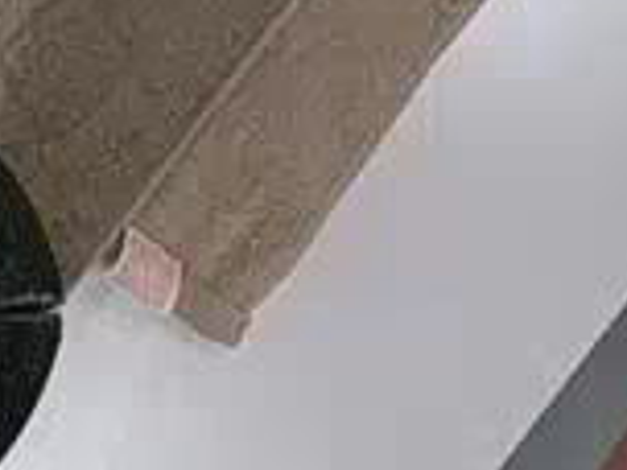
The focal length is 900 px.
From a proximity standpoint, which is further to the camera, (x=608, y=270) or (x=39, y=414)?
(x=608, y=270)

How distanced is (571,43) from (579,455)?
1.85 m

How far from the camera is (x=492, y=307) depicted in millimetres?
445

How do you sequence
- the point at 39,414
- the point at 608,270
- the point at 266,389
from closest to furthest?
the point at 39,414, the point at 266,389, the point at 608,270

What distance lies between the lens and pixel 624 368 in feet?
6.84

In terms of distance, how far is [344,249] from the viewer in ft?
1.26

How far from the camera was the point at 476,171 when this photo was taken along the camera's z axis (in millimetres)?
414

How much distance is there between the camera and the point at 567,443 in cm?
203.6

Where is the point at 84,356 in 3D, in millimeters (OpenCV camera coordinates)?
(-82, 44, 325)

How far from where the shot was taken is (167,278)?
0.33 meters

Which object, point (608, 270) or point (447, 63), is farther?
point (608, 270)

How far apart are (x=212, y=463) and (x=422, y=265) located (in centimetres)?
13.0

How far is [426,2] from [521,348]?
0.637ft

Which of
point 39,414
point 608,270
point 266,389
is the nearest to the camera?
point 39,414

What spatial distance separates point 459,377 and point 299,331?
10.7cm

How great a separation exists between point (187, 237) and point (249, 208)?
27 millimetres

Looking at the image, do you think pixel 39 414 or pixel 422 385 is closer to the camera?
pixel 39 414

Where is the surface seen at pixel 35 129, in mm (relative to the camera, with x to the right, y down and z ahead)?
(-75, -28, 250)

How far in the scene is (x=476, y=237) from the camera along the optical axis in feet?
1.40

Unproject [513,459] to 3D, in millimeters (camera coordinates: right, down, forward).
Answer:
(442, 497, 1927)

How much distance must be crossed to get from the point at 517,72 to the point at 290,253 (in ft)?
0.46

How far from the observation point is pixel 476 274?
43.3 cm

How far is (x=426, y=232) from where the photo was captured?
0.41m
